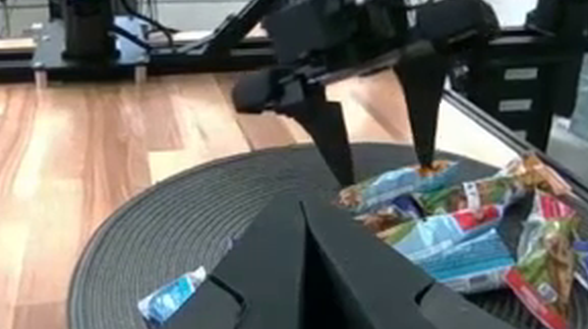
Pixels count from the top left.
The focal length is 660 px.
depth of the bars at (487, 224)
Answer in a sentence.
The bars at (487, 224) appear at a camera distance of 43.2 cm.
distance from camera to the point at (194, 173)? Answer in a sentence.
The camera sees the point at (194, 173) at a depth of 53.1 cm.
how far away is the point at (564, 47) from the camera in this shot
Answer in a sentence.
Looking through the camera, the point at (564, 47) is about 92.2 cm away.
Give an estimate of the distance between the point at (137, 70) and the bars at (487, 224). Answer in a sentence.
From the point at (137, 70) to the bars at (487, 224) it is 46.0 cm.
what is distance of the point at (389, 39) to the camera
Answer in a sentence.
The distance between the camera and the point at (389, 39) comes out to 41.6 cm.
